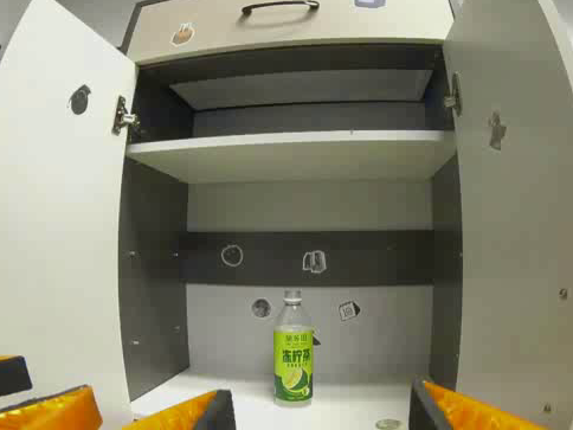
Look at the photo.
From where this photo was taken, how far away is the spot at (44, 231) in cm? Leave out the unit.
36
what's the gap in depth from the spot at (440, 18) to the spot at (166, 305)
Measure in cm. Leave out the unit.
20
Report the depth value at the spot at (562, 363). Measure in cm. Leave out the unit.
18
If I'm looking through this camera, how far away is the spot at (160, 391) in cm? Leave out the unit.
57
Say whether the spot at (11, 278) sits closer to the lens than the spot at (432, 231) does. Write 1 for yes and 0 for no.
1
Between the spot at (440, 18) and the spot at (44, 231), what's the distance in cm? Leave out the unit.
61
